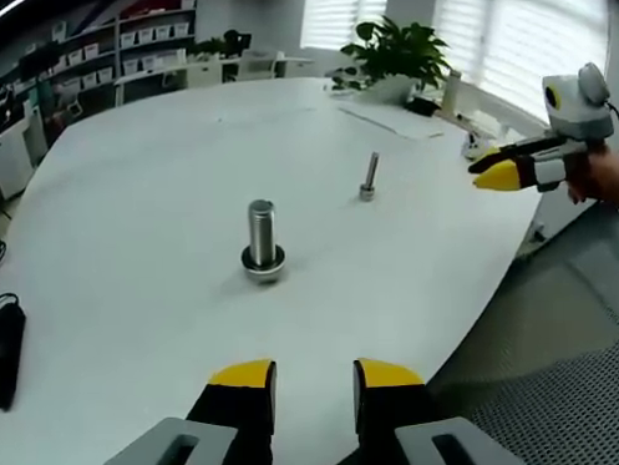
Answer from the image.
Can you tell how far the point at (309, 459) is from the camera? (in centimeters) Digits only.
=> 11.5
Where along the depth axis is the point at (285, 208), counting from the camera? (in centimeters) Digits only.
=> 29.9
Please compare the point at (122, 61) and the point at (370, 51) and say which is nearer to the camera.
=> point at (370, 51)
